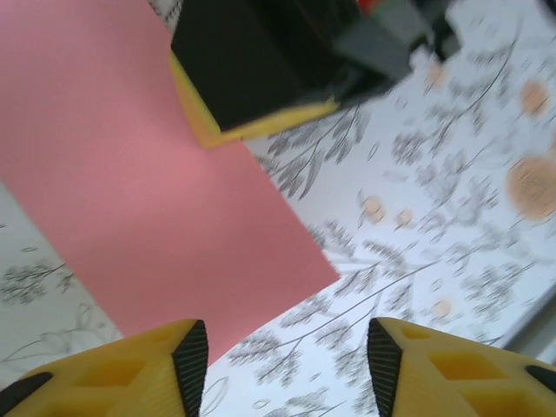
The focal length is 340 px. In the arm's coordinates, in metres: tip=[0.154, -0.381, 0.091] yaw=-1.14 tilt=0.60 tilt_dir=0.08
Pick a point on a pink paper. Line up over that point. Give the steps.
Pink paper: pixel (175, 229)
Spot straight below the gripper: (256, 299)
Error right in the picture ≈ -0.037 m
Error up in the picture ≈ 0.032 m
Picture right, in the arm's axes = (cos(yaw), sin(yaw)) = (cos(-1.14), sin(-1.14)) = (0.418, -0.909)
Picture up, in the arm's axes = (-sin(yaw), cos(yaw)) = (0.909, 0.418)
Move = error right × picture right + error up × picture up = -0.037 × (0.418, -0.909) + 0.032 × (0.909, 0.418) = (0.014, 0.047) m
New position = tip + move = (0.154, -0.381) + (0.014, 0.047) = (0.168, -0.334) m
Distance to move = √(0.014² + 0.047²) = 0.049 m
Lined up to begin with (within 0.02 m)? 0.049 ≥ 0.02, so no
